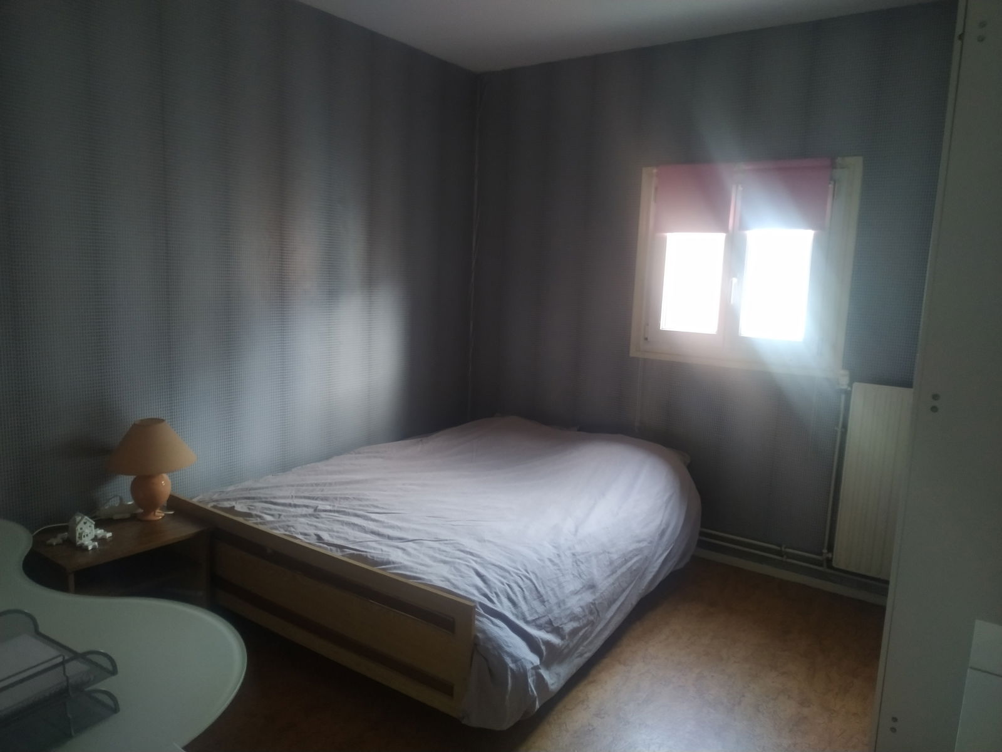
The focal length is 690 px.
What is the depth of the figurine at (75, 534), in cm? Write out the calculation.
Edges: (46, 542), (112, 535)
Physical size ~ 20.9 cm
Size in the image = sqrt((112 - 46)**2 + (542 - 535)**2) = 66 px
Distance = focal length * physical size / size in the image = 690 * 20.9 / 66 = 218.5 cm
